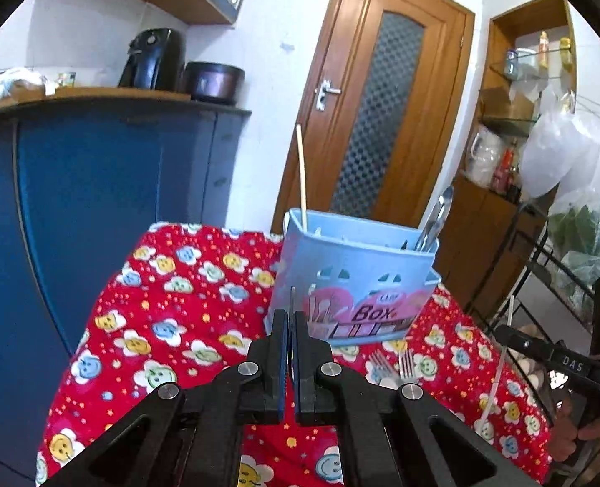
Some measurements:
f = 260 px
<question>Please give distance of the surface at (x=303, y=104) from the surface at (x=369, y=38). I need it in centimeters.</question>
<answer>55.4 centimeters</answer>
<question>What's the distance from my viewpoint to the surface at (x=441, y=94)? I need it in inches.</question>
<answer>44.3 inches</answer>
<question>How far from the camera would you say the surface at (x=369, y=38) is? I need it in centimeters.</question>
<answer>103.1 centimeters</answer>
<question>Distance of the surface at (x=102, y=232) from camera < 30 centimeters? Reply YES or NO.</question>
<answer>NO</answer>
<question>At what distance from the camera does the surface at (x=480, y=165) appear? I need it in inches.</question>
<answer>39.8 inches</answer>
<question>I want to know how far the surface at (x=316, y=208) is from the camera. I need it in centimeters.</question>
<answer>148.0 centimeters</answer>
